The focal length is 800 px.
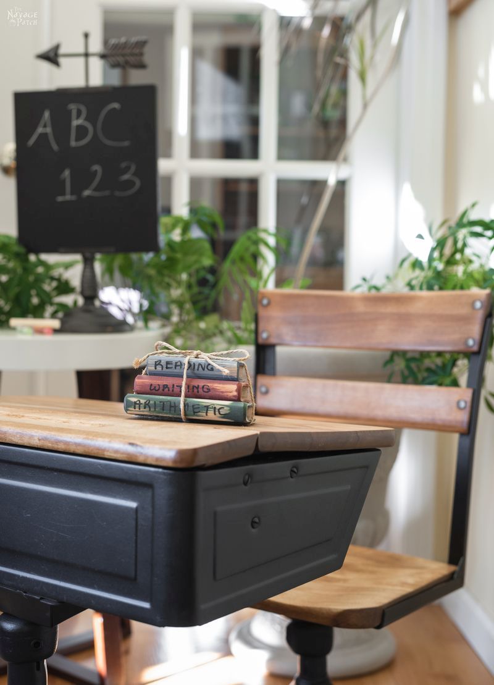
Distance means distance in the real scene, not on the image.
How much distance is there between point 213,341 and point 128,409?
1.41 metres

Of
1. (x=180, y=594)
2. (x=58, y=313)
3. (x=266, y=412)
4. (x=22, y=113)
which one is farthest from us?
(x=58, y=313)

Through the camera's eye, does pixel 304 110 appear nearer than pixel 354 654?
No

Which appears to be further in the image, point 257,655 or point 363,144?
point 363,144

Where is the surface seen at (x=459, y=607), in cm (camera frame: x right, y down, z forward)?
(54, 67, 203)

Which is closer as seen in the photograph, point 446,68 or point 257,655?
point 257,655

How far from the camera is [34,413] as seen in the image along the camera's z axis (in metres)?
0.89

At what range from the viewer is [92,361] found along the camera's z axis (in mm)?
1660

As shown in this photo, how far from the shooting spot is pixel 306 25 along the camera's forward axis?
2020mm

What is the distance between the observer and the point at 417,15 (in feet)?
7.34

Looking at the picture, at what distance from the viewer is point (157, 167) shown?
1.84 metres

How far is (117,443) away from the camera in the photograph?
70cm

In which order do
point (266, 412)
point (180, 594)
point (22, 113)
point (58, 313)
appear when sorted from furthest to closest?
point (58, 313) → point (22, 113) → point (266, 412) → point (180, 594)

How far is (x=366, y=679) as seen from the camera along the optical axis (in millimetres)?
1706

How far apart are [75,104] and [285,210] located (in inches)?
35.1

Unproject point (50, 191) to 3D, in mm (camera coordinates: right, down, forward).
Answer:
(-465, -358, 1902)

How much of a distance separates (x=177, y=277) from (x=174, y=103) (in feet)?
2.28

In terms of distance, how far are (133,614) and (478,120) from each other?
1699mm

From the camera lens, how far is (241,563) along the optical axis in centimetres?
74

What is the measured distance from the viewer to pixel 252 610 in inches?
81.0

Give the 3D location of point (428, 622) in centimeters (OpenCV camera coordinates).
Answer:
(46, 72, 205)

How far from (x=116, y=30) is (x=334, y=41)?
702 millimetres

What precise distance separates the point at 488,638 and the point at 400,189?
1.31 metres
